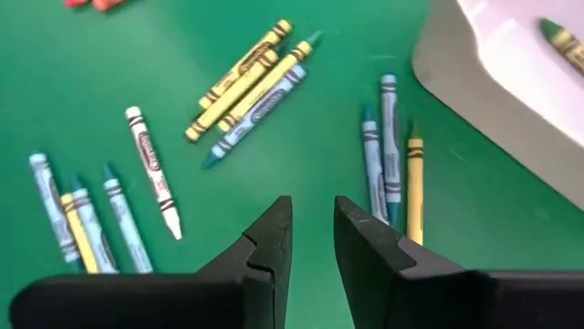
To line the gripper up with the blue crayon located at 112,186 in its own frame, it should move 128 millimetres to the left and 29 millimetres down.
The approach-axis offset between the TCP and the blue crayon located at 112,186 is 81 millimetres.
